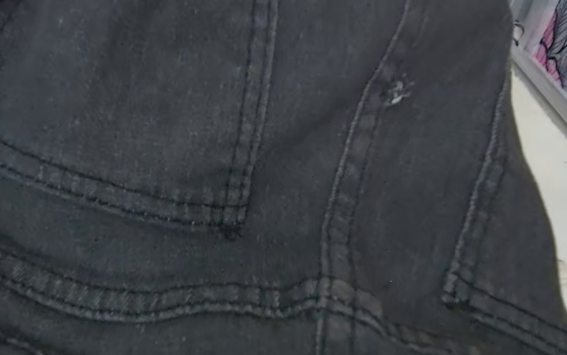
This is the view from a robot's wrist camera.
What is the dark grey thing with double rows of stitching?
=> A pair of jeans
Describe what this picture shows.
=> A close-up of dark grey denim jeans with stitched seams and pockets, lying on a pale surface, with part of a pink and black patterned item in the top right corner.
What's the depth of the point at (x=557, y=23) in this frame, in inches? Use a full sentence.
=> From the lens, the point at (x=557, y=23) is about 17.6 inches away.
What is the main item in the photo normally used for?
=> Being worn as clothing
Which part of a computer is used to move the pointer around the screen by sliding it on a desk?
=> The mouse
